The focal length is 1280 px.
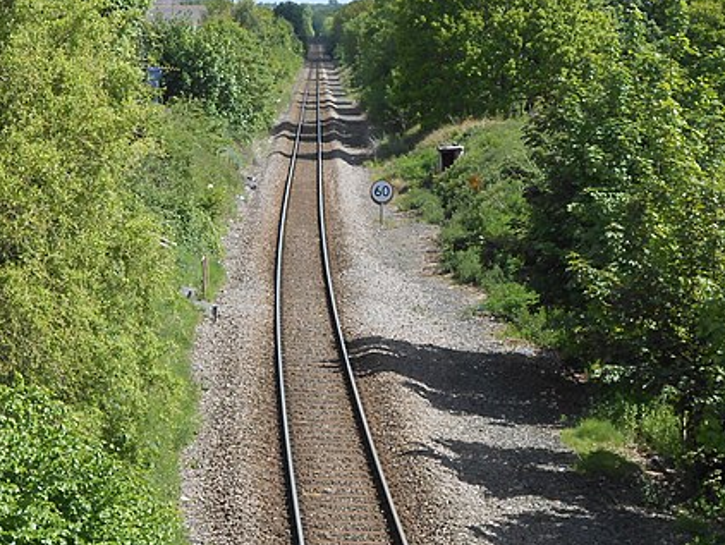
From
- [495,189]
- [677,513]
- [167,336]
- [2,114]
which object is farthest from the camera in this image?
[495,189]

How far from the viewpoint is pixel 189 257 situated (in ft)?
109

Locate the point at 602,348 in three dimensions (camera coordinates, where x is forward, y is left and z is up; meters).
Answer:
(22.24, -4.08, -1.29)

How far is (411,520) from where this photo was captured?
18.4 metres

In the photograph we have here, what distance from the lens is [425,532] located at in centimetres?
1800

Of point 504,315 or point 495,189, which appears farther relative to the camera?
point 495,189

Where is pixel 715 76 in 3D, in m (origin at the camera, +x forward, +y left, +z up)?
(23.30, -6.29, 3.51)

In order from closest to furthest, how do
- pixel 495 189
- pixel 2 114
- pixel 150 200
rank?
pixel 2 114 < pixel 150 200 < pixel 495 189

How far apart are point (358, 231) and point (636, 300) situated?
70.5 ft

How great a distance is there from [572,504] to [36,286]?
29.5 ft

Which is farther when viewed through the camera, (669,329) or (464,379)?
(464,379)

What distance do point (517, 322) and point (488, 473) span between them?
9.70 meters

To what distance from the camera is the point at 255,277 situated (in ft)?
112

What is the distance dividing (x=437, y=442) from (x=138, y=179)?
441 inches

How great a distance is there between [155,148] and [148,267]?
444 centimetres

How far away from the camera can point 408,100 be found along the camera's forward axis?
60.3 m

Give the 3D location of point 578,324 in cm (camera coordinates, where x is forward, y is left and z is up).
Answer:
(2294, -379, -90)

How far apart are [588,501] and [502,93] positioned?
1549 inches

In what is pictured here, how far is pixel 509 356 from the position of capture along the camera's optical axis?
90.3 feet

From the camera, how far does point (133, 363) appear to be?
1614 cm

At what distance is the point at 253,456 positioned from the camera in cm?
2068

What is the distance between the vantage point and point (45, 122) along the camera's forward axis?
1578 centimetres

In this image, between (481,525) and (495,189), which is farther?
(495,189)
